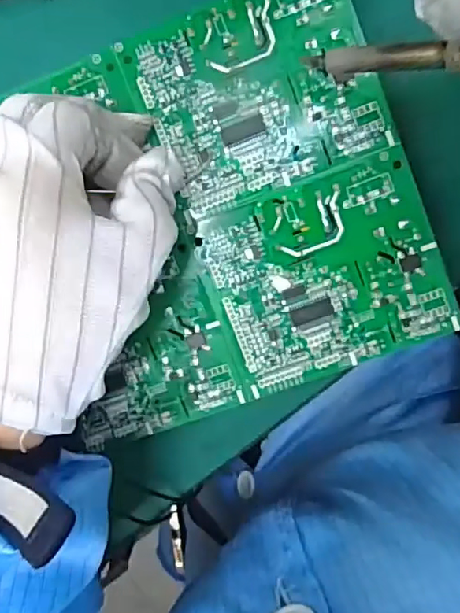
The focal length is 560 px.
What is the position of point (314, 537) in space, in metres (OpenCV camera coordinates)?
(0.037, 0.103, 0.256)

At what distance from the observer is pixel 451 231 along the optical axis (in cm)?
26.0

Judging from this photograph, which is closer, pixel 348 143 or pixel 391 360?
pixel 348 143

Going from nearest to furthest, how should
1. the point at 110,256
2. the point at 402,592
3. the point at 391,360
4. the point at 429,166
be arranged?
the point at 110,256 → the point at 402,592 → the point at 429,166 → the point at 391,360

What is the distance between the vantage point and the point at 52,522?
17.2 cm

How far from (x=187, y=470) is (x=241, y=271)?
0.111 m

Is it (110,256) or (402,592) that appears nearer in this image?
(110,256)

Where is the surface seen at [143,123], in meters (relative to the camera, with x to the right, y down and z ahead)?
(-0.035, -0.075, 0.223)

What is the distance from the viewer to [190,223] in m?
0.242

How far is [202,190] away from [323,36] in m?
0.080

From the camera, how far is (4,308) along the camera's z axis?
0.174 m

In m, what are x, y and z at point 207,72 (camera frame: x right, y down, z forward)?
(-0.010, -0.099, 0.231)

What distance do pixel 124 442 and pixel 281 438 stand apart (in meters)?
0.176

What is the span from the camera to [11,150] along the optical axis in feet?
0.578

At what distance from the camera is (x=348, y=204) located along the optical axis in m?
0.238

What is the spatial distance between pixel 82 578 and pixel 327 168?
195 millimetres

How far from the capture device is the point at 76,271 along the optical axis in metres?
0.178

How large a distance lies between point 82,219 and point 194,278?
0.077 meters

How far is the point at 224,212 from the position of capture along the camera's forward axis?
241 millimetres

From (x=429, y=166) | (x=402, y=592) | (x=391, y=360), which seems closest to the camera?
(x=402, y=592)

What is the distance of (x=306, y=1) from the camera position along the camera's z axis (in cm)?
22.5

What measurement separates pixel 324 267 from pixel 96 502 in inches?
5.41

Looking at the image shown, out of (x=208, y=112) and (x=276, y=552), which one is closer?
(x=208, y=112)
